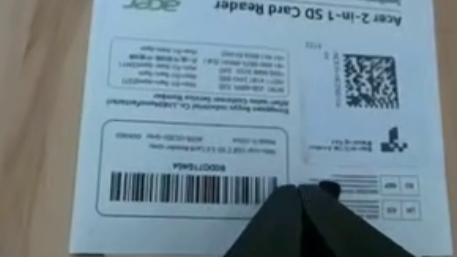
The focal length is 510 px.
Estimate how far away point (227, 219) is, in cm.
11.6
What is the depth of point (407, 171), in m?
0.13
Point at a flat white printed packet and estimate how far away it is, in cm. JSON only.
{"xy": [265, 44], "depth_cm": 13.1}
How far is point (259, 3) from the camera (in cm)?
13.4
